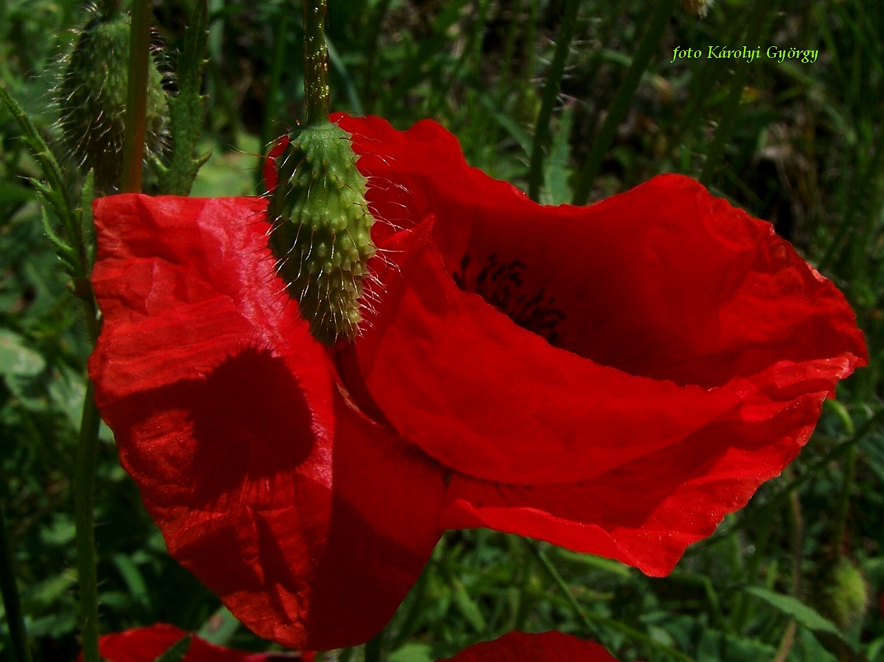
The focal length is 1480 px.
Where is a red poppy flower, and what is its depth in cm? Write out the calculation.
Position in the image: (450, 381)
Opposite edges: (106, 414), (859, 339)
Span in the image = sqrt((859 - 106)^2 + (414 - 339)^2) = 757 px
Real span ≈ 7.4 cm
Distance from the camera = focal length * real span / span in the image = 1480 * 7.4 / 757 = 14.5 cm
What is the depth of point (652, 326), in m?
0.17
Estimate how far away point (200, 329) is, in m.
0.14
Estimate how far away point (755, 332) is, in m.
0.16
